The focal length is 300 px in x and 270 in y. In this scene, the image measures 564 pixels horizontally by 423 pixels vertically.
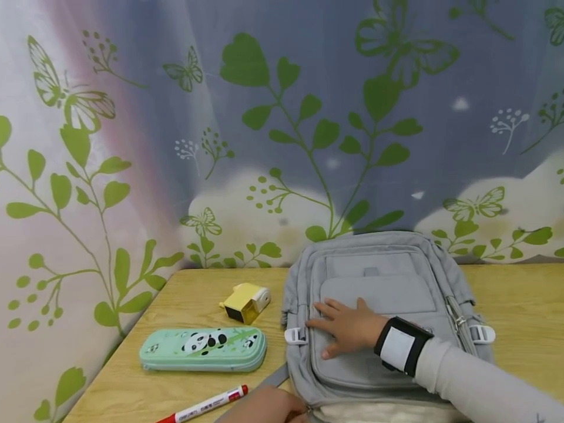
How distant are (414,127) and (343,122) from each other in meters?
0.13

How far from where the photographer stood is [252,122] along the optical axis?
53.3cm

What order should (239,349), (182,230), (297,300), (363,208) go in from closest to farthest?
(239,349), (297,300), (363,208), (182,230)

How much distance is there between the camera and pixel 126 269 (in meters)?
0.67

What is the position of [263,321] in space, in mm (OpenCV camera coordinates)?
(-37, 250, 615)

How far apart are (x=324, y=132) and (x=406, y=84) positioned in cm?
16.2

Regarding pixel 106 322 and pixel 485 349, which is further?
pixel 106 322

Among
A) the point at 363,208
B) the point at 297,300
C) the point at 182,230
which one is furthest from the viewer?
the point at 182,230

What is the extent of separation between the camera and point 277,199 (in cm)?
62.8

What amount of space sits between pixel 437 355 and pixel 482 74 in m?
0.46

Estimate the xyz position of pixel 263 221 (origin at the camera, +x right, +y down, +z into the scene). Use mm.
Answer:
(-39, 26, 674)

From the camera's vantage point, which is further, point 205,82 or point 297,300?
point 297,300

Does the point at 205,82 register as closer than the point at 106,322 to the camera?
Yes

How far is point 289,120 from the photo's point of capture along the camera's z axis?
51.9cm

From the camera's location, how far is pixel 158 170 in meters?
0.66

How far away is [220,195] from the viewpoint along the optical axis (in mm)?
651

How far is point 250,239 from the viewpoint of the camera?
0.72 m

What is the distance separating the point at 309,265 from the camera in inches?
25.51

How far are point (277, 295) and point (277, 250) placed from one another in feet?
0.39

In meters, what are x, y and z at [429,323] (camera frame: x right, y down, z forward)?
(0.247, 0.209, 0.473)

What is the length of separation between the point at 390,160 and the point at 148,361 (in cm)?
58.9

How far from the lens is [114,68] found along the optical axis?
539 millimetres

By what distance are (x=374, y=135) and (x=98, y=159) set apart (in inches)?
21.05
